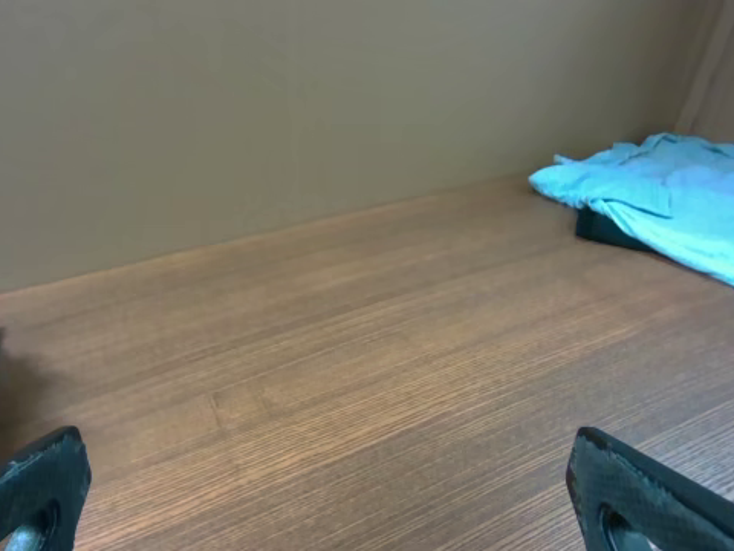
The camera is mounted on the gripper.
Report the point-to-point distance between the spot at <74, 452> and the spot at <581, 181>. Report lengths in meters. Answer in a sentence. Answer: The estimated distance from the spot at <581, 181> to the spot at <74, 452> is 0.742 m.
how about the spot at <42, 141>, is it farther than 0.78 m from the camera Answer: no
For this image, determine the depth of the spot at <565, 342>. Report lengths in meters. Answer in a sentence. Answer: From where the picture was taken, the spot at <565, 342> is about 0.422 m away.
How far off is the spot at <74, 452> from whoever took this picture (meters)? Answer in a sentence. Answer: In this image, the depth of the spot at <74, 452> is roughly 0.087 m.
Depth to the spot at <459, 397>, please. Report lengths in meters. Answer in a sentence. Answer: Judging by eye, the spot at <459, 397> is 0.365 m from the camera.
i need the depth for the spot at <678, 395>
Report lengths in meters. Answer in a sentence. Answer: From where the picture was taken, the spot at <678, 395> is about 0.363 m away.
